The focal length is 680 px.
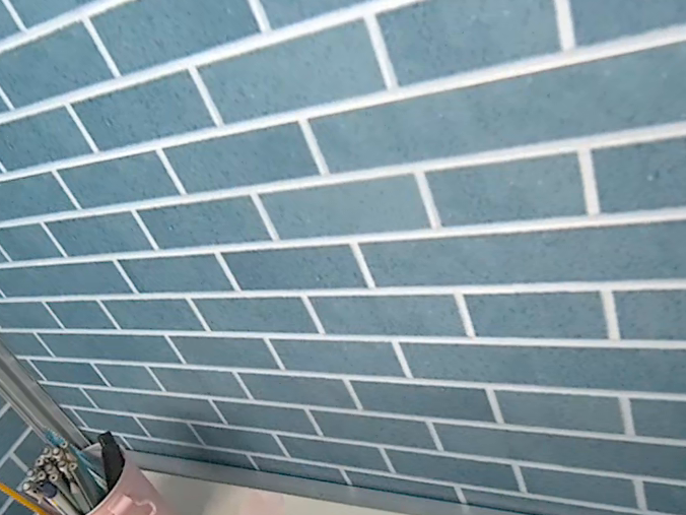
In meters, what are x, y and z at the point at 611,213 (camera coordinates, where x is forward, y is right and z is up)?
(0.370, 0.141, 0.018)

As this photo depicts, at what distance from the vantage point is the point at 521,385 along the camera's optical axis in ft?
1.545

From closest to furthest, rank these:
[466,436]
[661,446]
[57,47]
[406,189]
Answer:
[406,189] → [661,446] → [57,47] → [466,436]

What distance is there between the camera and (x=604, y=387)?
44.0 centimetres

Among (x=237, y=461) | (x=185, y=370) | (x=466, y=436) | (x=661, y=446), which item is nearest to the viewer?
(x=661, y=446)

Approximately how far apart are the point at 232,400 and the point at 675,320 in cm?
41.3

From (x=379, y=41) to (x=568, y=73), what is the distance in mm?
95

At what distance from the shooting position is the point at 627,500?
49.5 centimetres

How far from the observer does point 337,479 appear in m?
0.661

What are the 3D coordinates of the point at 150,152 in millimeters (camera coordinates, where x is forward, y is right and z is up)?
(499, -134, 63)

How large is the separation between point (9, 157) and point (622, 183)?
18.38 inches

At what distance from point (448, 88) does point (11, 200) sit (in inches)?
16.62

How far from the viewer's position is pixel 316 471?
675 millimetres

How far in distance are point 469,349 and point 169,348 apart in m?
0.312

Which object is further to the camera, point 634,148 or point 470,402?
point 470,402

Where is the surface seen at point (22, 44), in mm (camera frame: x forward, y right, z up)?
(493, -215, 128)

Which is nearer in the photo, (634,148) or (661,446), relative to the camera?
(634,148)

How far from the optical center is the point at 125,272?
0.604 meters

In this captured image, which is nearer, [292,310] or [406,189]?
[406,189]

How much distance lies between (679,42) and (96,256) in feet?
1.551

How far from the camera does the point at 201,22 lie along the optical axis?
416mm

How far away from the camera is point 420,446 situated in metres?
0.570

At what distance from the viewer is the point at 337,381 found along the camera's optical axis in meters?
0.563
